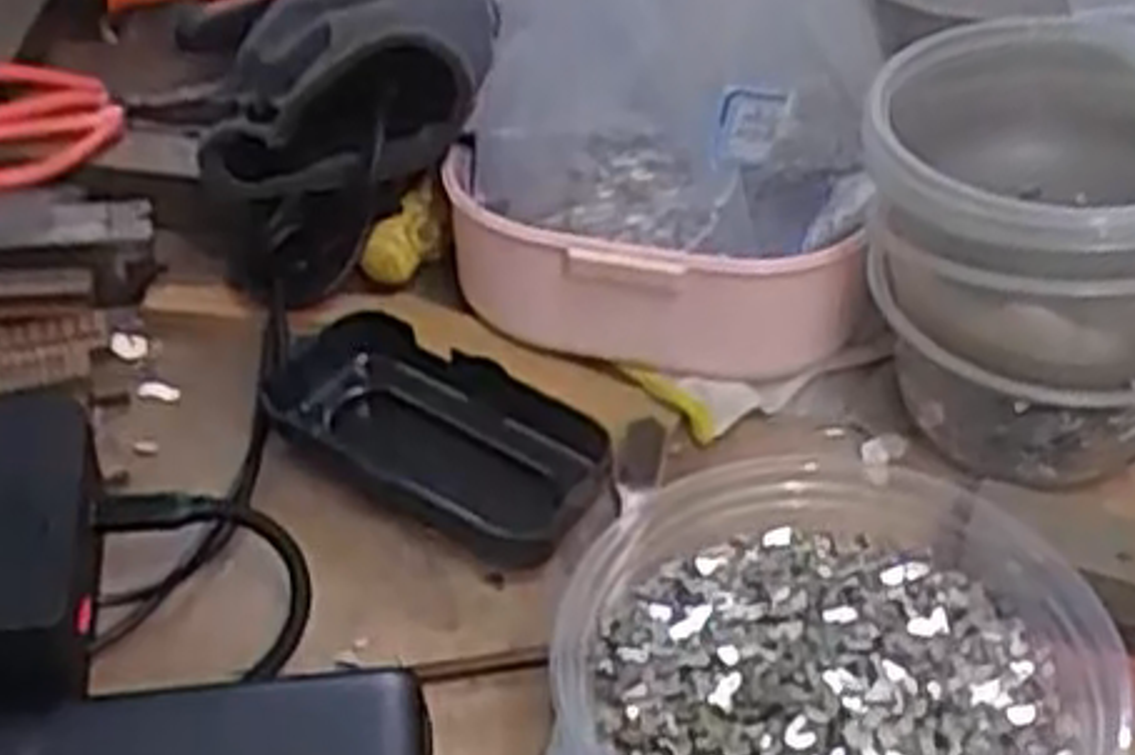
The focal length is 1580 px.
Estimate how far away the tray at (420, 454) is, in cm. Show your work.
Endpoints: (286, 354), (586, 512)
Physical size ≈ 10.6 cm
Apparent size = sqrt((586 - 286)^2 + (512 - 354)^2) = 339 px
Depth = focal length * physical size / apparent size = 1580 * 10.6 / 339 = 49.4 cm
